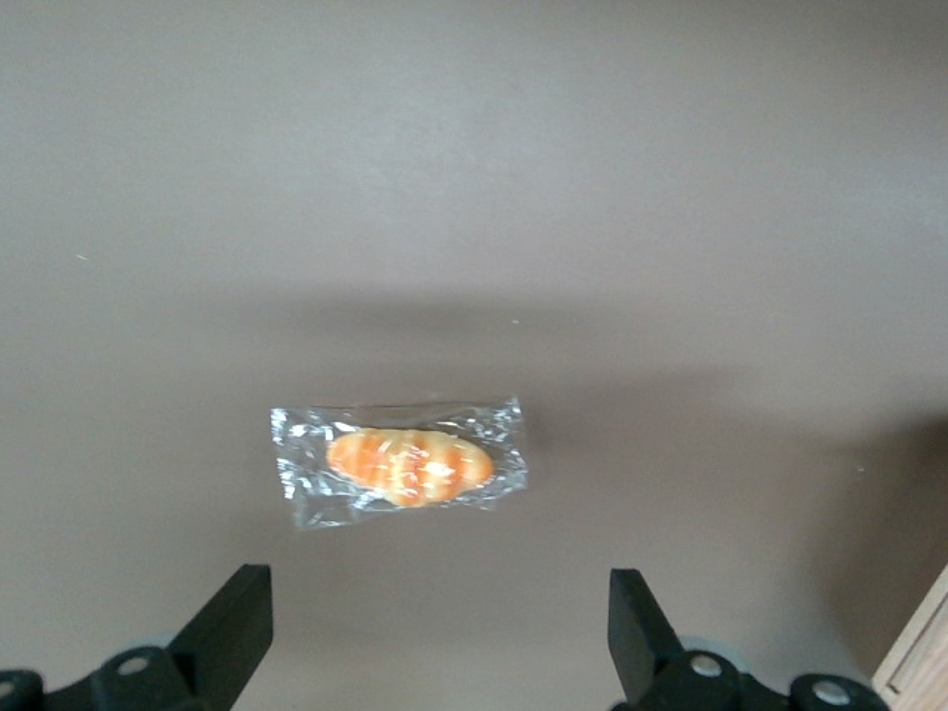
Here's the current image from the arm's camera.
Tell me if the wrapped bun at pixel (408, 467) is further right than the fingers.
no

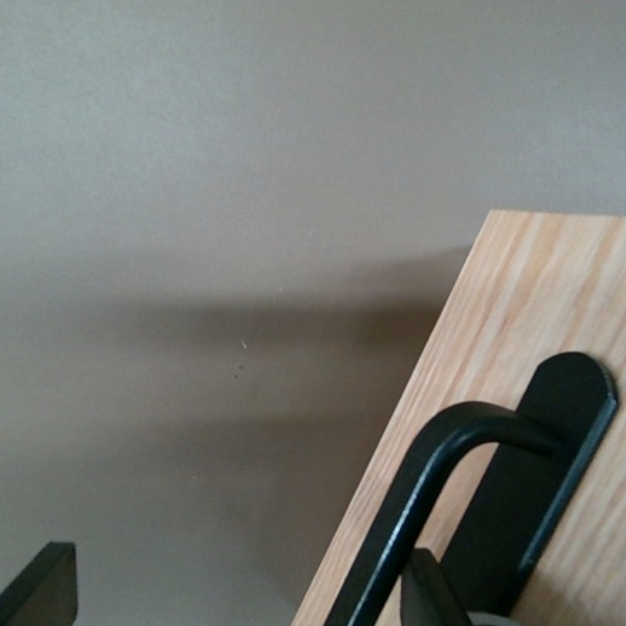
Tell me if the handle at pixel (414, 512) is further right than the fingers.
yes

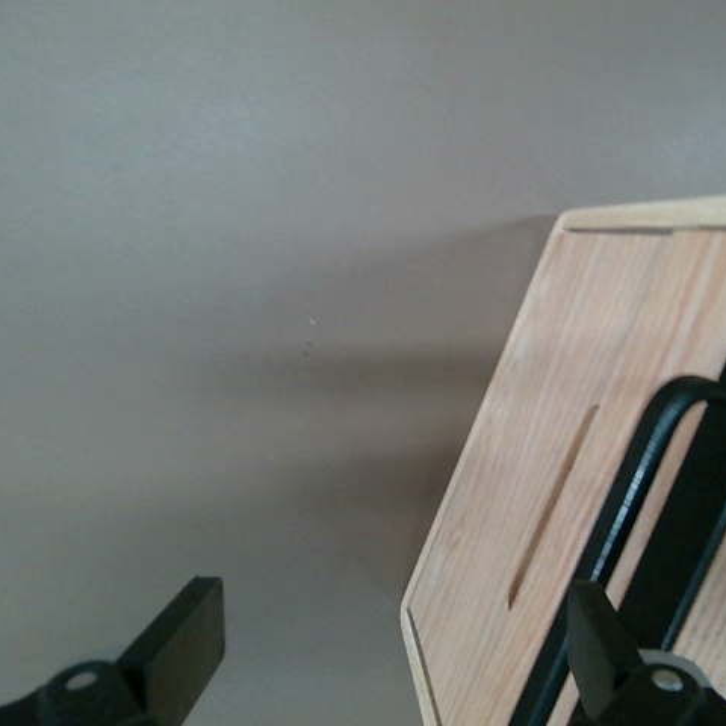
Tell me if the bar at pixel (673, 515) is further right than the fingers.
yes

